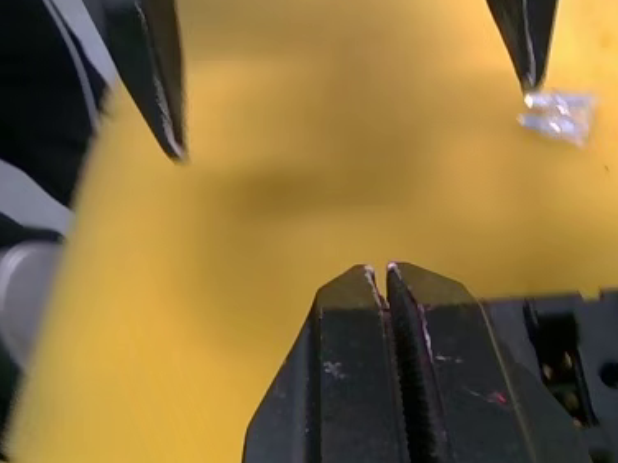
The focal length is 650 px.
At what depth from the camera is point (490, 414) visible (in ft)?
0.207

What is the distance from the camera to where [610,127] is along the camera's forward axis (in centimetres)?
17.5

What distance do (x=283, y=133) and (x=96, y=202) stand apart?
0.196 ft

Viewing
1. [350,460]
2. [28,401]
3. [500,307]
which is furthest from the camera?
[28,401]

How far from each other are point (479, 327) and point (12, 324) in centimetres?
31.4

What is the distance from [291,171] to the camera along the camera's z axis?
18.6 centimetres

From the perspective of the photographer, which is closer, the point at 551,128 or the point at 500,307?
the point at 500,307

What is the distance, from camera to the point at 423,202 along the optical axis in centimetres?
17.1

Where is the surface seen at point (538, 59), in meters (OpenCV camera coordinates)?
(0.049, -0.036, 0.135)

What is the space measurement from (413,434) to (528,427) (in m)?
0.012

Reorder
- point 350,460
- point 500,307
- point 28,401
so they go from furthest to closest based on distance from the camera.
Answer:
point 28,401
point 500,307
point 350,460

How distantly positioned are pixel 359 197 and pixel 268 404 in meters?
0.112

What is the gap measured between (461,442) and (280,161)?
137 millimetres

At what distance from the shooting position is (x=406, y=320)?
8.1 cm

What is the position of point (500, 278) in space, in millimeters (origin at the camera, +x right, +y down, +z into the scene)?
(46, 11, 153)

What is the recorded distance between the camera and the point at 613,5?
8.09 inches

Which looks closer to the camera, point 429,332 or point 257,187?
point 429,332

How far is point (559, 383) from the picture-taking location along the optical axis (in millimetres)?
113

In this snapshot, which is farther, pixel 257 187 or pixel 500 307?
pixel 257 187

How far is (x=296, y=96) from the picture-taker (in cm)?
20.4

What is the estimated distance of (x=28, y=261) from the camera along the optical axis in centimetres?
35.5

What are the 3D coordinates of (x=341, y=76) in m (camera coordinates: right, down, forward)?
(0.011, -0.050, 0.206)

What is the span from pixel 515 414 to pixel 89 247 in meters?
0.145
